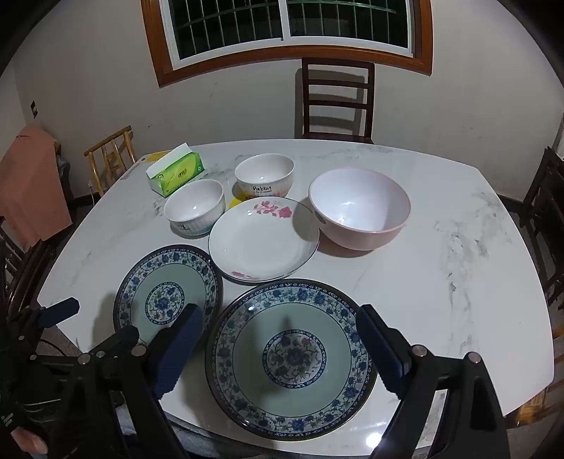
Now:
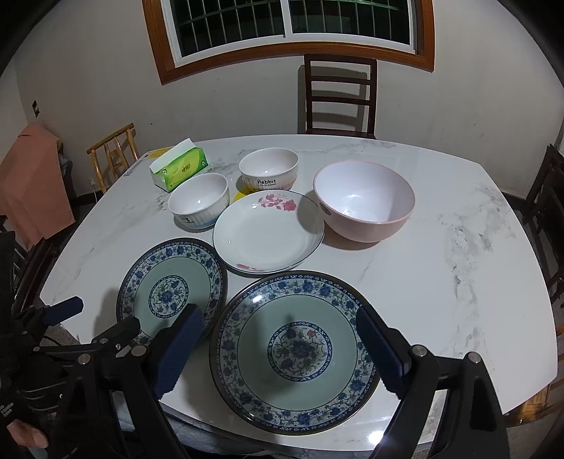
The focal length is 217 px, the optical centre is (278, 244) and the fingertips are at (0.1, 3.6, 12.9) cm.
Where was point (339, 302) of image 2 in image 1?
[333, 310]
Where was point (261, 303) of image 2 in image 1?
[256, 310]
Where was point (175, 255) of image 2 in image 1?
[171, 261]
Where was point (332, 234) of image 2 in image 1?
[328, 242]
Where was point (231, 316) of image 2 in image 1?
[226, 323]
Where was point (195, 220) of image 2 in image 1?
[191, 227]
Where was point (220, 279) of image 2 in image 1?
[216, 287]
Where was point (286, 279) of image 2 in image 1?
[281, 288]
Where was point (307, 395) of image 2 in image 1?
[301, 402]
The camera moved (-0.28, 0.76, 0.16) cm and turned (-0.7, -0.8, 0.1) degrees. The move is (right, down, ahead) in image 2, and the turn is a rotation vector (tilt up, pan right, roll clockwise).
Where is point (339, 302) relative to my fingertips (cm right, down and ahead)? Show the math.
Match in image 1: (333, 310)
Lens distortion: small
Without the rotation = (333, 310) rotated by (0.7, 0.8, -0.1) degrees = (336, 307)
Disparity in y = 307 − 302 = 5 px, too small to triangulate
Depth by eye ≈ 25.2 cm
Right of the camera ≈ 7.5 cm
Down from the camera ≈ 7.1 cm
From the fingertips = (right, down, depth) − fingertips = (7.5, 7.1, 25.2) − (0.1, 3.6, 12.9) = (7.4, 3.5, 12.3) cm
Between the fingers? no
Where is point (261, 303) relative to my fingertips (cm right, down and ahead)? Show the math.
Match in image 1: (256, 310)
Lens distortion: small
Without the rotation = (256, 310) rotated by (0.7, 0.8, -0.1) degrees = (259, 307)
Disparity in y = 307 − 303 = 4 px, too small to triangulate
Depth by eye ≈ 26.5 cm
Right of the camera ≈ -2.1 cm
Down from the camera ≈ 7.4 cm
From the fingertips = (right, down, depth) − fingertips = (-2.1, 7.4, 26.5) − (0.1, 3.6, 12.9) = (-2.2, 3.8, 13.6) cm
Between the fingers? no
